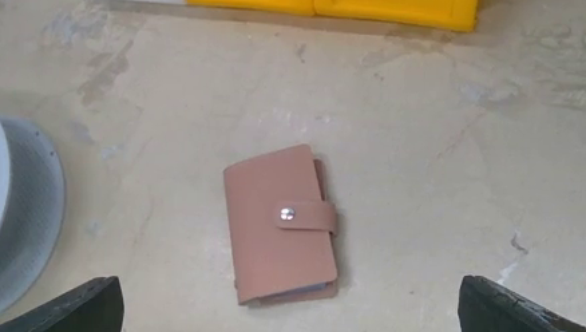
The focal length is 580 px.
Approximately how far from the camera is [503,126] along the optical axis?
15.98 inches

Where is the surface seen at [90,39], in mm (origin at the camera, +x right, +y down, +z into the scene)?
(-195, -122, 565)

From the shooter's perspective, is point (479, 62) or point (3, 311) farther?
point (3, 311)

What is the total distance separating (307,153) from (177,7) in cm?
21.0

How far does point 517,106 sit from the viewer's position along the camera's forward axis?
0.41m

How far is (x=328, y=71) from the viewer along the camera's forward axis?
1.530 ft

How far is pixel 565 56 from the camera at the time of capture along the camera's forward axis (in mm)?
406

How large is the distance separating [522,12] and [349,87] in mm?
136

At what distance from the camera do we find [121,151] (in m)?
0.51

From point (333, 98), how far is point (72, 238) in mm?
255

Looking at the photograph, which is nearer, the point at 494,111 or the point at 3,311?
the point at 494,111

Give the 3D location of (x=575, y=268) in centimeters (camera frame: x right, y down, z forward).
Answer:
(17.9, 6.5, 36.3)

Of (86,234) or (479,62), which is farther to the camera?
(86,234)

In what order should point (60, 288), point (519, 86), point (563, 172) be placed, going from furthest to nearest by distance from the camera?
point (60, 288) > point (519, 86) > point (563, 172)

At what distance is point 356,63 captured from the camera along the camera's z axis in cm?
46.0

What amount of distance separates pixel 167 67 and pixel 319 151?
0.17 m

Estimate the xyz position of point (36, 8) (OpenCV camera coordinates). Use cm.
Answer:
(-26.4, -16.2, 60.4)

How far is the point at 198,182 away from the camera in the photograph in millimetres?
475

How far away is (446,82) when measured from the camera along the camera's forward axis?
0.43 meters

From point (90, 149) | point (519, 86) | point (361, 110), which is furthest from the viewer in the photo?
point (90, 149)

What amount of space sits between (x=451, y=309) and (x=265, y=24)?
278mm

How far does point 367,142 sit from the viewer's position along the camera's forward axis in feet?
1.43

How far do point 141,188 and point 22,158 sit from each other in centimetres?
13.6
